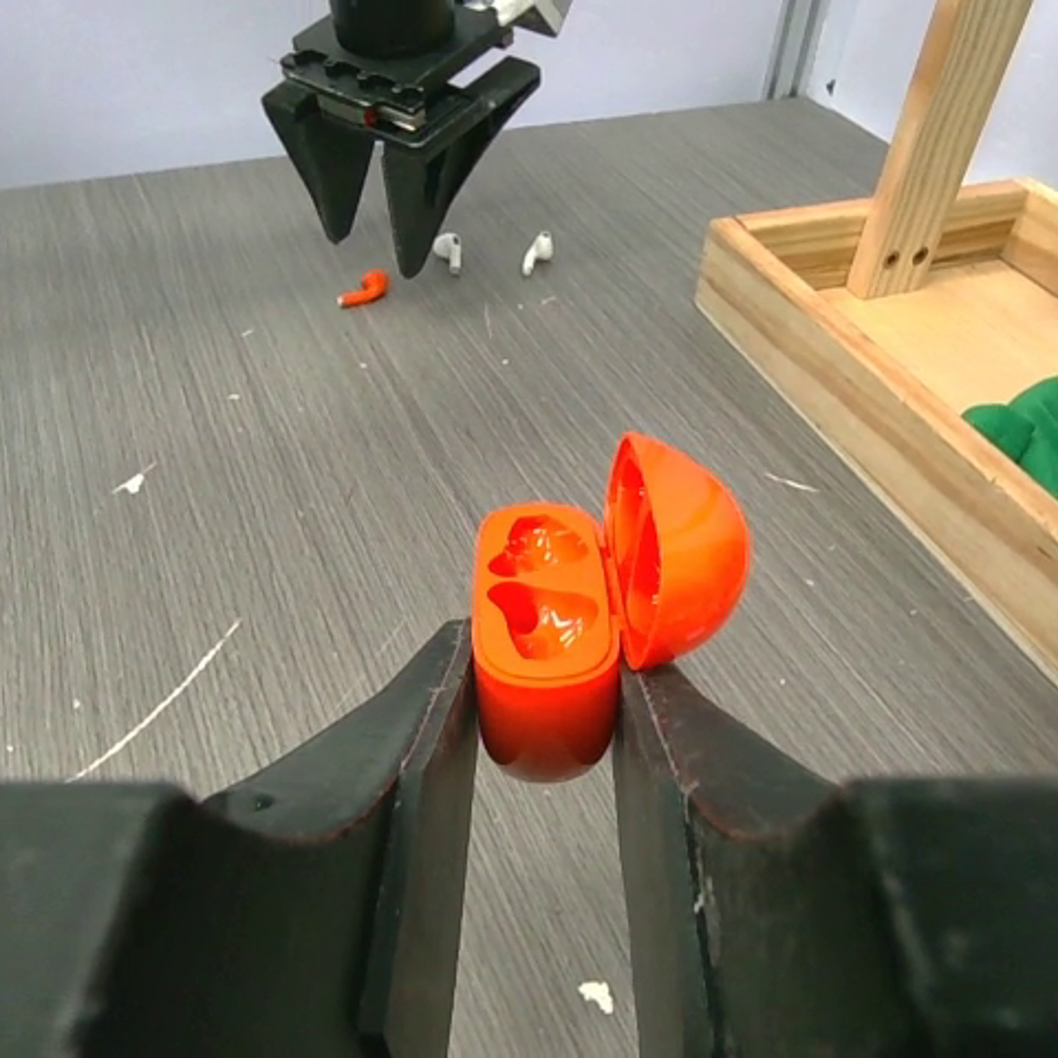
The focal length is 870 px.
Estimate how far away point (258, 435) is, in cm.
39.8
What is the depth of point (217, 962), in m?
0.04
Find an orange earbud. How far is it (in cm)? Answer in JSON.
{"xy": [375, 285], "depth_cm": 48.3}
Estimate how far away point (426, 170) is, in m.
0.40
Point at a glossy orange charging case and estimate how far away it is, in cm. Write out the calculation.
Location: (576, 594)
Edge pixels: (479, 707), (699, 467)
Apparent size = sqrt((699 - 479)^2 + (707 - 467)^2) = 326 px
Physical size ≈ 4.5 cm
Depth = focal length * physical size / apparent size = 870 * 4.5 / 326 = 12.0 cm
